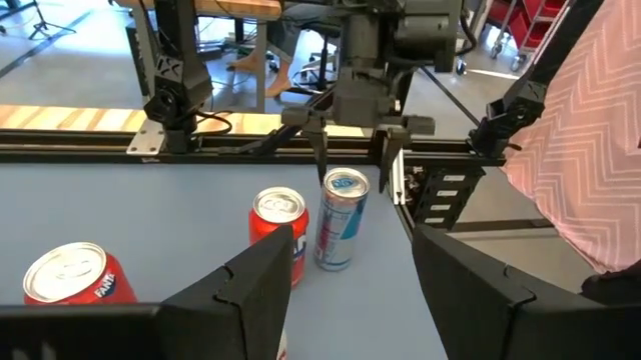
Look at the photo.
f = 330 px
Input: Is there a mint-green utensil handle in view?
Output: No
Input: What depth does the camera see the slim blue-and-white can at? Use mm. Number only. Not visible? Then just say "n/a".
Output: 374
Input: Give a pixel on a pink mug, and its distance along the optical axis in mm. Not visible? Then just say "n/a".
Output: n/a
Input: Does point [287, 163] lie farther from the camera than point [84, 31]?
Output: No
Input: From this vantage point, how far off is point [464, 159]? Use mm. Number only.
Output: 651
